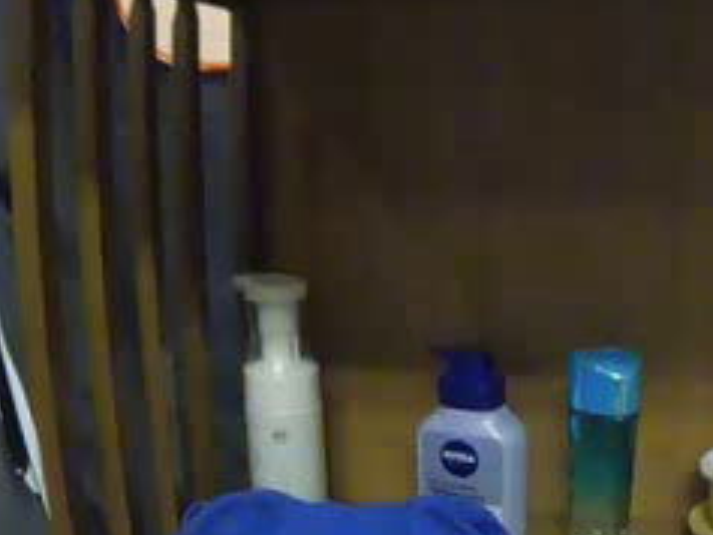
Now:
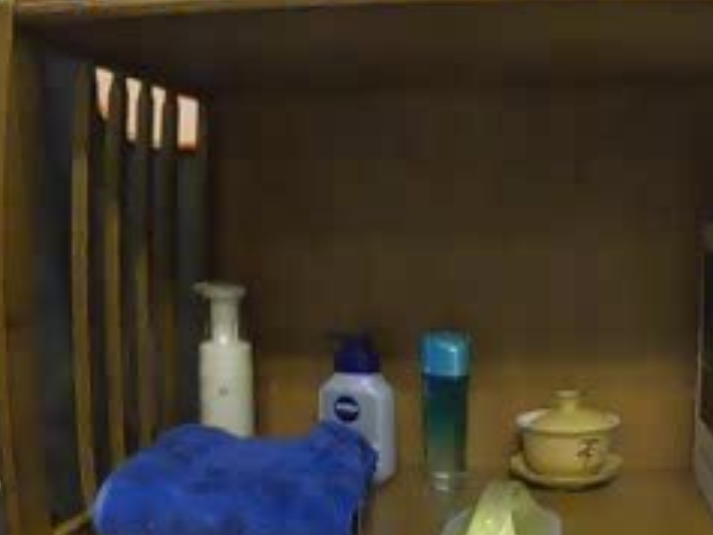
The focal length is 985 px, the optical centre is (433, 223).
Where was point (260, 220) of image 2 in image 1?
[323, 180]
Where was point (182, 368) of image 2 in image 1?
[218, 400]
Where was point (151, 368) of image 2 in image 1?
[172, 400]
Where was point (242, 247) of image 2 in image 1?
[299, 221]
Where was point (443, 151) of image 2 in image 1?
[592, 77]
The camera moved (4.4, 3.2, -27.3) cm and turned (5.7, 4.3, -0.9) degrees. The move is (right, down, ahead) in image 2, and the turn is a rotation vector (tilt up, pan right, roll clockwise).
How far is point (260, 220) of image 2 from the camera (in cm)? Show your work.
Same point in image 1: (323, 180)
Lens distortion: too large to triangulate
Depth ~ 90.0 cm
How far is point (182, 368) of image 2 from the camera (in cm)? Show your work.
Same point in image 1: (218, 400)
Lens distortion: too large to triangulate
Depth ~ 81.7 cm
